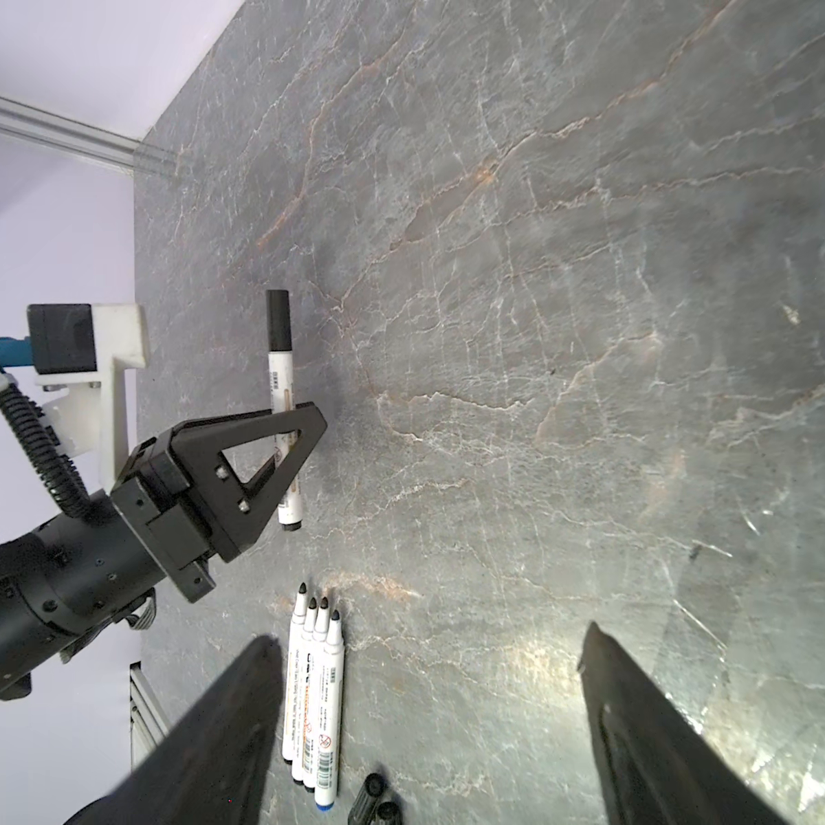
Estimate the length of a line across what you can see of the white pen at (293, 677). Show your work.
Real size ≈ 12.1 cm
Endpoints: (287, 761), (300, 584)
Size in pixels = √((300 - 287)² + (761 - 584)²) = 177 px
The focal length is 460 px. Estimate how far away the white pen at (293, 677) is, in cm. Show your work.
Distance = focal length · real size / size in pixels = 460 · 12.1 / 177 = 31.4 cm
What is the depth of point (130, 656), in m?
0.705
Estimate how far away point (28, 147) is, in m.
0.613
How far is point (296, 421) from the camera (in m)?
0.267
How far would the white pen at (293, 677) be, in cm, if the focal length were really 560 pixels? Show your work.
Distance = focal length · real size / size in pixels = 560 · 12.1 / 177 = 38.3 cm
